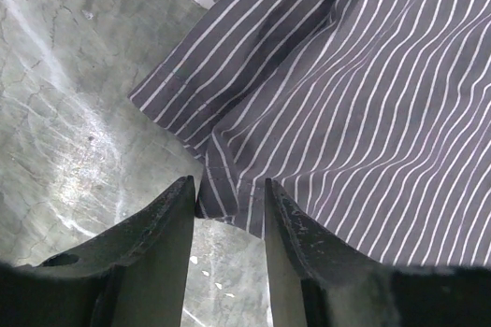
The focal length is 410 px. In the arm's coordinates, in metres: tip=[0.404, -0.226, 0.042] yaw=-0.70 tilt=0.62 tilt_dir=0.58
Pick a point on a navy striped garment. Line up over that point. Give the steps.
Navy striped garment: at (394, 77)
Going straight down, the gripper lands at: (220, 164)
Gap right in the picture: about 0.074 m
Gap up in the picture: about 0.036 m
Picture right, in the arm's axes = (cos(yaw), sin(yaw)) = (cos(-0.70), sin(-0.70)) = (0.765, -0.644)
Picture up, in the arm's axes = (-sin(yaw), cos(yaw)) = (0.644, 0.765)
Move = gap right * picture right + gap up * picture up = 0.074 * (0.765, -0.644) + 0.036 * (0.644, 0.765) = (0.080, -0.020) m
Target = tip + move = (0.404, -0.226) + (0.080, -0.020) = (0.484, -0.246) m
Length of the move = sqrt(0.080^2 + (-0.020)^2) = 0.082 m
Lined up already (within 0.02 m)? 0.082 >= 0.02, so no
